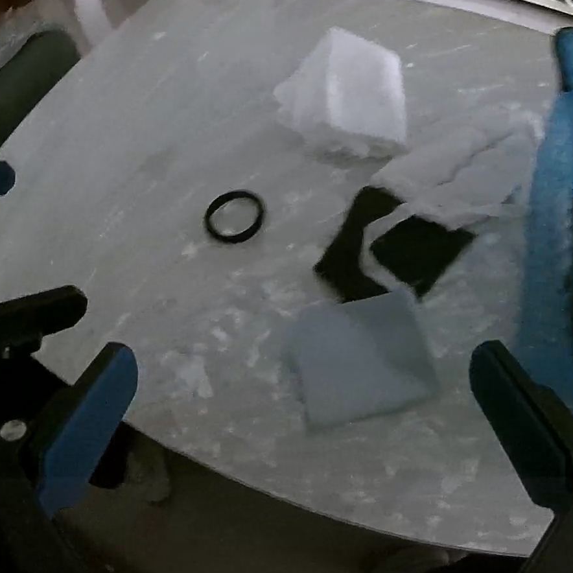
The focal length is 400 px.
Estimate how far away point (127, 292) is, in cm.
26.8
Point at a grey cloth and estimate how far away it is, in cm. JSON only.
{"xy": [361, 360], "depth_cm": 23.0}
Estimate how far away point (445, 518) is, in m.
0.172
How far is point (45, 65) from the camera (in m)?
0.606
